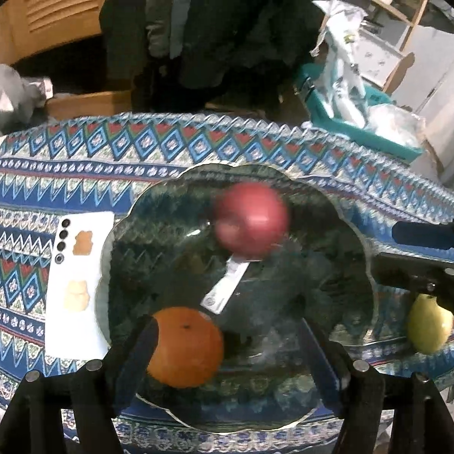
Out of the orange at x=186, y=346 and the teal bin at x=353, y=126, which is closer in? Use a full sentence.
When the orange at x=186, y=346 and the teal bin at x=353, y=126 are compared by distance to the camera, the closer is the orange.

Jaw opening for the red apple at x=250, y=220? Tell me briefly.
The red apple at x=250, y=220 has a width of 6.6 cm.

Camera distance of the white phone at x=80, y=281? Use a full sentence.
By my estimate, the white phone at x=80, y=281 is 20.3 cm from the camera.

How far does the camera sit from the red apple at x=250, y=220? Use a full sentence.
From the viewpoint of this photo, the red apple at x=250, y=220 is 18.4 cm away.

